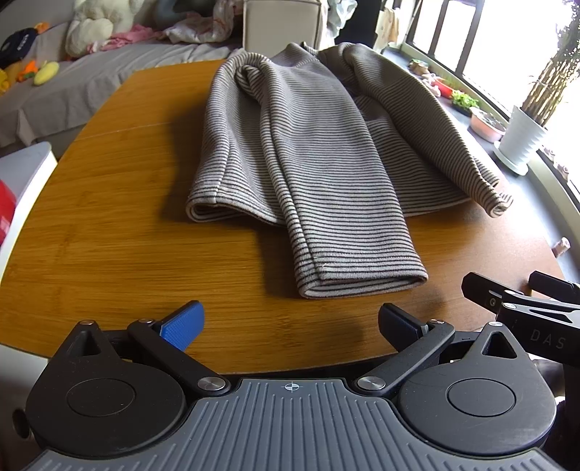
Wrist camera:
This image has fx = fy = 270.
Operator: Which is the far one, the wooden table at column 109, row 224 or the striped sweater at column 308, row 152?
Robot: The striped sweater.
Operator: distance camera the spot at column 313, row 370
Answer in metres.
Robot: The depth is 0.140 m.
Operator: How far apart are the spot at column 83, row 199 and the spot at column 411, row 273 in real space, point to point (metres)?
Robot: Close to 0.283 m.
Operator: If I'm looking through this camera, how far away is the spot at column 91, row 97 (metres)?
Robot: It's roughly 0.727 m from the lens.
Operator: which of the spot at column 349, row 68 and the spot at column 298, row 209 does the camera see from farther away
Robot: The spot at column 349, row 68 lies farther out.
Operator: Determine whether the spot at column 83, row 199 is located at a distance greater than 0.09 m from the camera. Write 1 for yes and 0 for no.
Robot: 1
